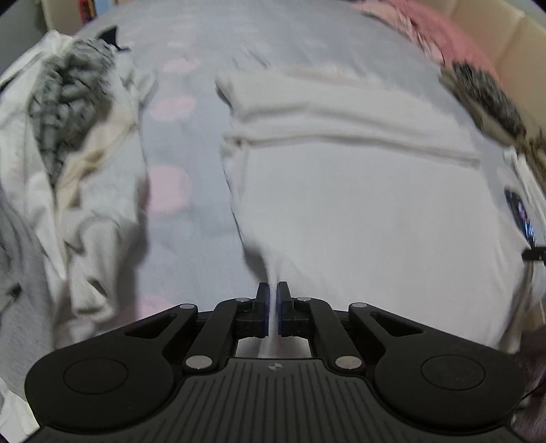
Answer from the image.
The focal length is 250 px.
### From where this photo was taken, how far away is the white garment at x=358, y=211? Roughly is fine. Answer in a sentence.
Seen from the camera, the white garment at x=358, y=211 lies at a depth of 11 inches.

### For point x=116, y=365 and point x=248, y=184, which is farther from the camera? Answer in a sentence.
Checking point x=116, y=365 against point x=248, y=184, the farther from the camera turns out to be point x=248, y=184.

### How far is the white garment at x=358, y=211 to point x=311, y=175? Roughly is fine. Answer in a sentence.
The actual distance between the white garment at x=358, y=211 and point x=311, y=175 is close to 3 inches.

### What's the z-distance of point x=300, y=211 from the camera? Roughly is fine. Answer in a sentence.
Point x=300, y=211 appears at a camera distance of 10 inches.

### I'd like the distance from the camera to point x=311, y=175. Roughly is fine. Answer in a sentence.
From the look of it, point x=311, y=175 is 11 inches from the camera.

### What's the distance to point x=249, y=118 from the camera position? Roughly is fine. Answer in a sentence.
The distance between the lens and point x=249, y=118 is 12 inches.

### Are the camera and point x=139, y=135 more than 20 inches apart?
nope

